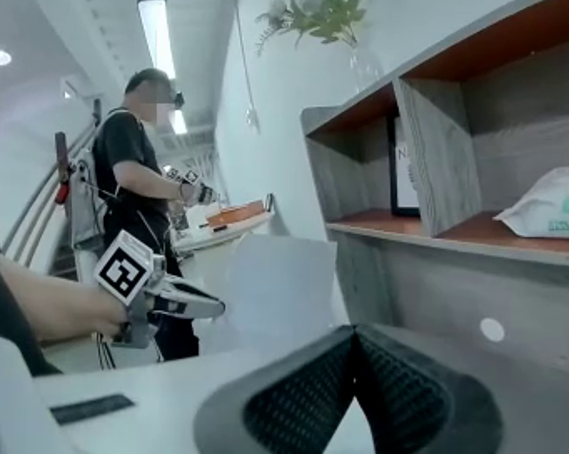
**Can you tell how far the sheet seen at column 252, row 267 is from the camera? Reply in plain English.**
About 42.5cm from the camera.

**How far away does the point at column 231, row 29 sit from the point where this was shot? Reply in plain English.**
Estimated at 160.0cm.

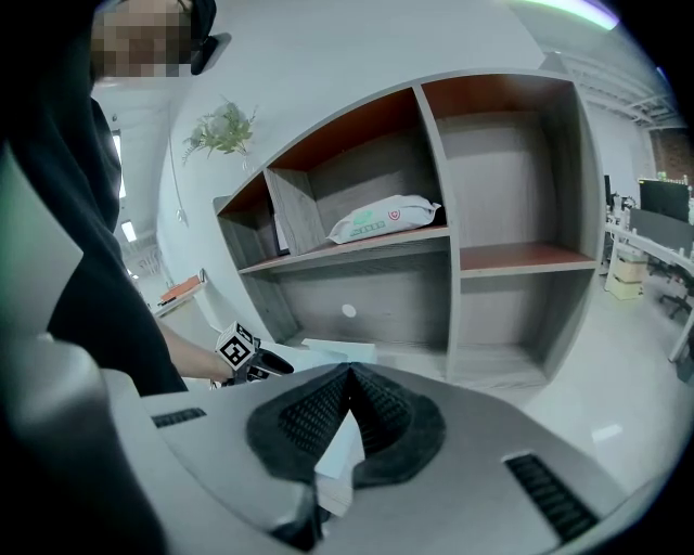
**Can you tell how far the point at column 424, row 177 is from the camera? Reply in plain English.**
About 28.2cm from the camera.

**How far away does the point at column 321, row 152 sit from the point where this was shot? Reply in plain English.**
Estimated at 30.0cm.

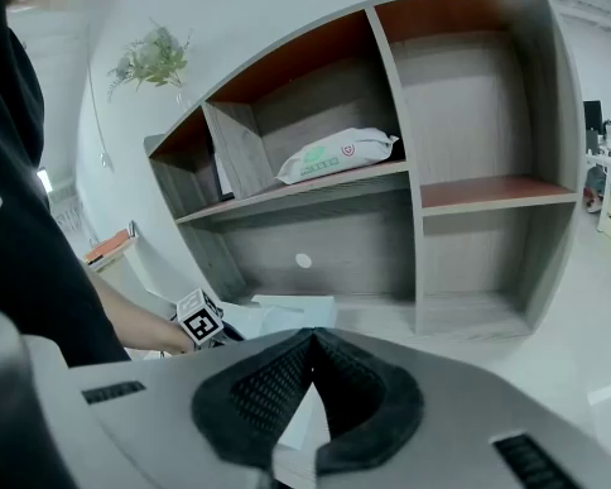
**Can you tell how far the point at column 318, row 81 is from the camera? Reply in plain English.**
About 29.6cm from the camera.

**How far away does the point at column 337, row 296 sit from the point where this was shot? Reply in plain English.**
Estimated at 55.2cm.

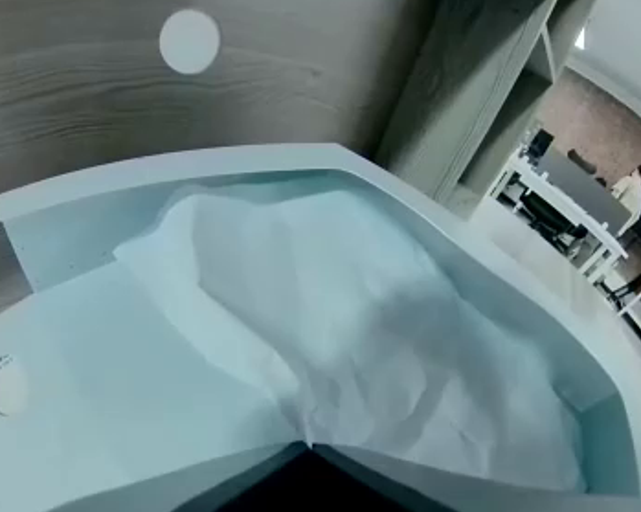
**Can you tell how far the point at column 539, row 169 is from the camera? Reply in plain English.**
About 188.2cm from the camera.

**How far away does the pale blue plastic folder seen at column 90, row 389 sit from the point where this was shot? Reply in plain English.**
Estimated at 9.5cm.

